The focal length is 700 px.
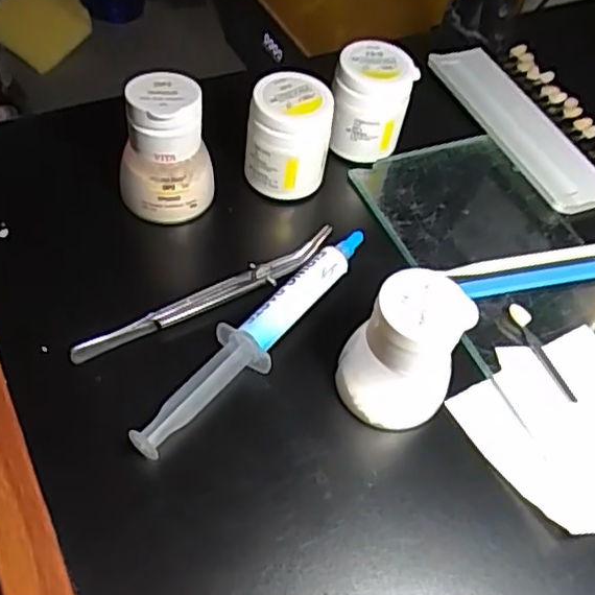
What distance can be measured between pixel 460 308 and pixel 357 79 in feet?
0.545

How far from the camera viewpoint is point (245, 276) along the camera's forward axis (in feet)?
1.152

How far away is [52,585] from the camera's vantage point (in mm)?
254

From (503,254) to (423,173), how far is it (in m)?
0.070

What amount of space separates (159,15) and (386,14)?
251mm

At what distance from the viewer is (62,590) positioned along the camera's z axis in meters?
0.254

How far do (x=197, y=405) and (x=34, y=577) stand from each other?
0.095 m

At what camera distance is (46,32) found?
74.8 centimetres

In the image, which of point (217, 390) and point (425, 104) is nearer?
point (217, 390)

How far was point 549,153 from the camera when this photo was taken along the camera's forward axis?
436 mm

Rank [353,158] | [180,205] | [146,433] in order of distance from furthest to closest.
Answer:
[353,158] > [180,205] > [146,433]

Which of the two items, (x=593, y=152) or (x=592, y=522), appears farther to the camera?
(x=593, y=152)

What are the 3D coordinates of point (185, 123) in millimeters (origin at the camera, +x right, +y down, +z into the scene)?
(-53, -81, 335)

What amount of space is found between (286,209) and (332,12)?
1.314ft

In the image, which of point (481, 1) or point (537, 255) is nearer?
point (537, 255)

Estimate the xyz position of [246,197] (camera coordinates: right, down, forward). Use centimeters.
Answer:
(-2.9, -5.5, 39.9)

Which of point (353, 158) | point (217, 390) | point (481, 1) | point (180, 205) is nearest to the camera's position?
point (217, 390)

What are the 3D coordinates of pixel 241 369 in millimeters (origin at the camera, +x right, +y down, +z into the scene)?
(-26, 33, 320)

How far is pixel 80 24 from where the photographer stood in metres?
0.760

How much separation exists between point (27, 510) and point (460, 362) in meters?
0.204

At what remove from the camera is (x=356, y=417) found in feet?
1.039

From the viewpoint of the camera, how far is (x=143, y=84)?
0.347 metres

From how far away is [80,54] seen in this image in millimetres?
764
